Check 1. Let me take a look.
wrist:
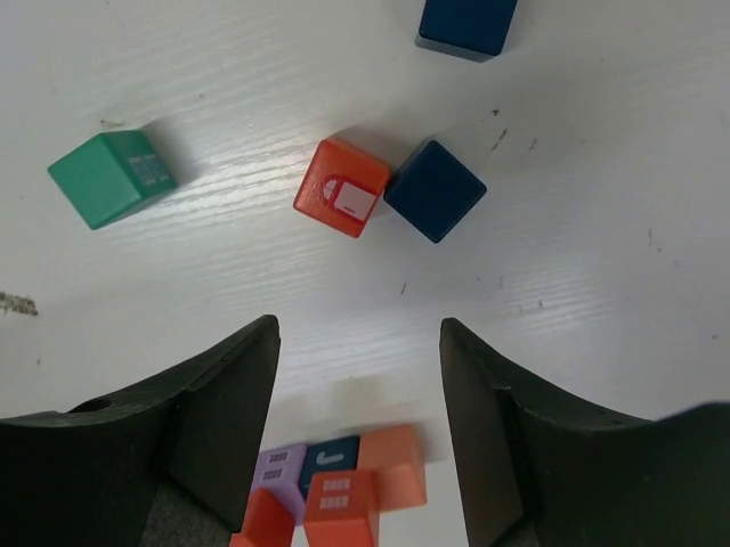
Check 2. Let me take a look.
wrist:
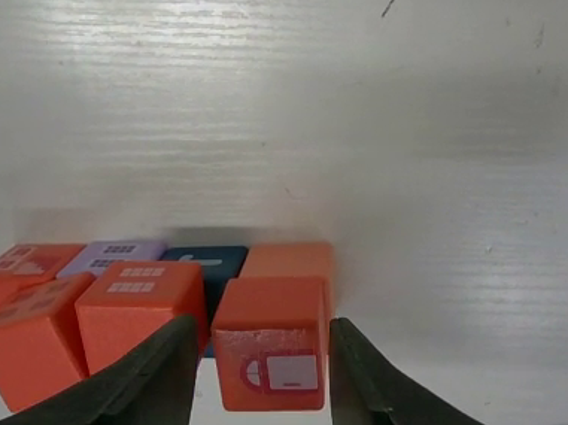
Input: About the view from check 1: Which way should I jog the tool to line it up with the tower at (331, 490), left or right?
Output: left
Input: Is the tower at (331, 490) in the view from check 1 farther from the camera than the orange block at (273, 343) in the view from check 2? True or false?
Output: true
